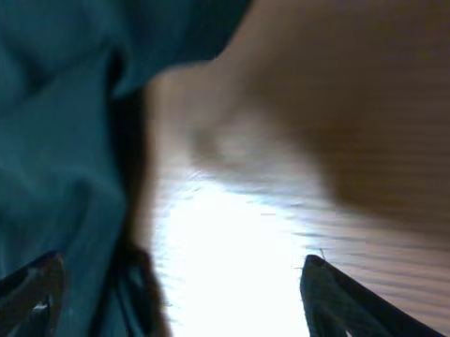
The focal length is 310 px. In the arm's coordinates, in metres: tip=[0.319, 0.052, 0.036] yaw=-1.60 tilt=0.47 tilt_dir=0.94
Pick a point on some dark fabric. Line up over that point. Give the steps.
Dark fabric: at (5, 186)
Spot straight below the gripper: (224, 226)
Offset right in the picture ≈ -0.123 m
Offset up in the picture ≈ 0.010 m
Picture right, in the arm's axes = (cos(yaw), sin(yaw)) = (cos(-1.60), sin(-1.60)) = (-0.029, -1.000)
Picture up, in the arm's axes = (-sin(yaw), cos(yaw)) = (1.000, -0.029)
Move = offset right × picture right + offset up × picture up = -0.123 × (-0.029, -1.000) + 0.010 × (1.000, -0.029) = (0.014, 0.123) m
New position = tip + move = (0.319, 0.052) + (0.014, 0.123) = (0.333, 0.175) m
Length of the move = √(0.014² + 0.123²) = 0.124 m
Already lined up (within 0.02 m)? 0.124 ≥ 0.02, so no
